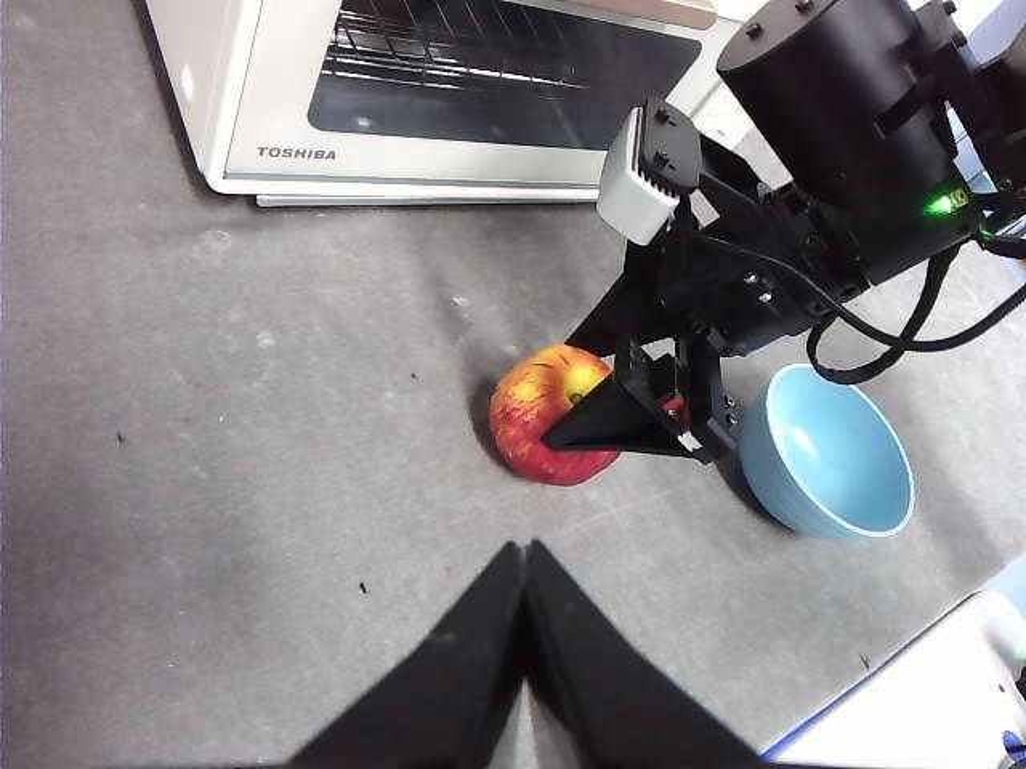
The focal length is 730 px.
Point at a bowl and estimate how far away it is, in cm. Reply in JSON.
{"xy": [824, 463], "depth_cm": 52.3}
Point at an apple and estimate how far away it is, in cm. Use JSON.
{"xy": [550, 380], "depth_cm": 37.6}
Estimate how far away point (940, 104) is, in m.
0.256
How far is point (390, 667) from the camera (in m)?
0.324
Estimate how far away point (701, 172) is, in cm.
30.1
